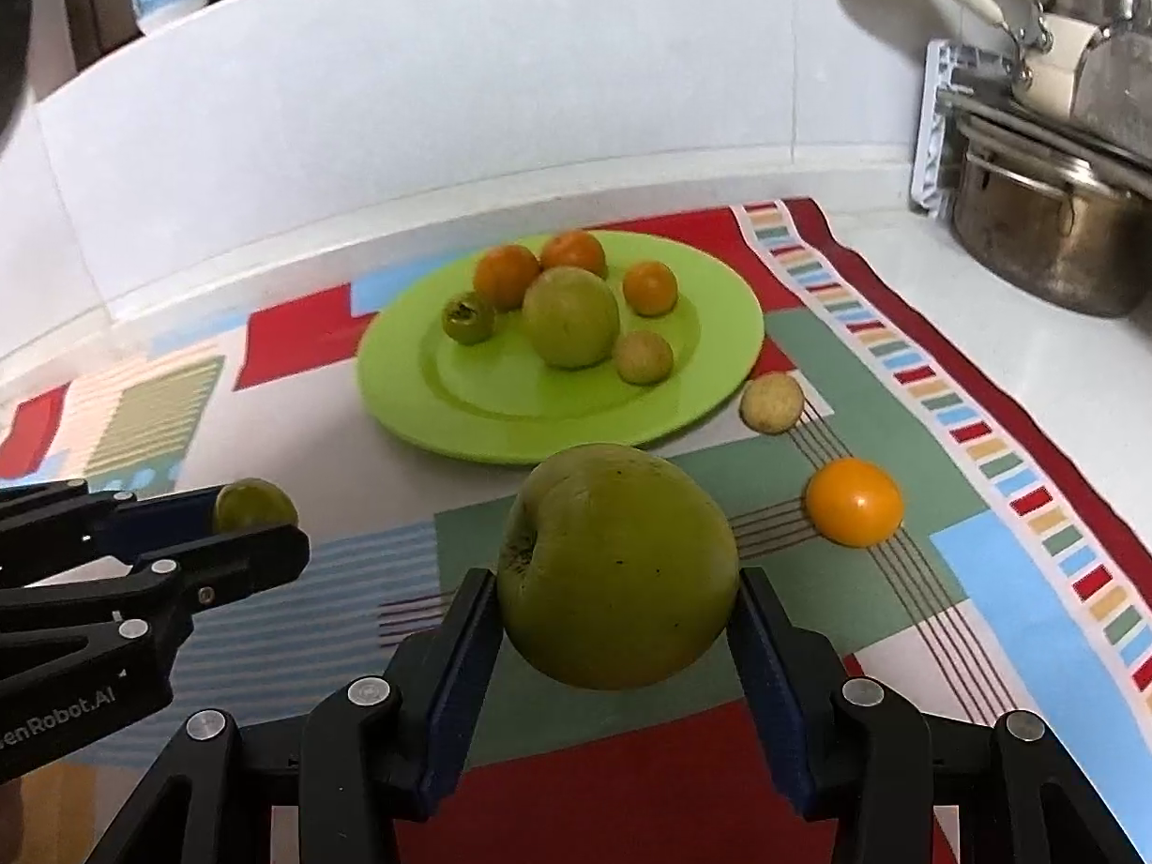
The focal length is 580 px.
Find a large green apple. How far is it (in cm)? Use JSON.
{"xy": [618, 566], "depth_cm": 9.3}
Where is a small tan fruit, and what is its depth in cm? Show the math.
Location: (773, 401)
Opposite edges: (740, 416), (804, 393)
Size in the image = √((804 − 740)² + (416 − 393)²) = 68 px
Actual size ≈ 3.0 cm
Distance from the camera = focal length × actual size / size in the image = 580 × 3.0 / 68 = 25.6 cm
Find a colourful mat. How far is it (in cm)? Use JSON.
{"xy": [1029, 531], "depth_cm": 19.9}
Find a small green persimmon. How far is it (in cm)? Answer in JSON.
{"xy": [255, 505], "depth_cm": 14.6}
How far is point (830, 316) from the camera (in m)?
0.328
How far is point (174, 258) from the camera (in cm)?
33.6
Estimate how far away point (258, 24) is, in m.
0.257
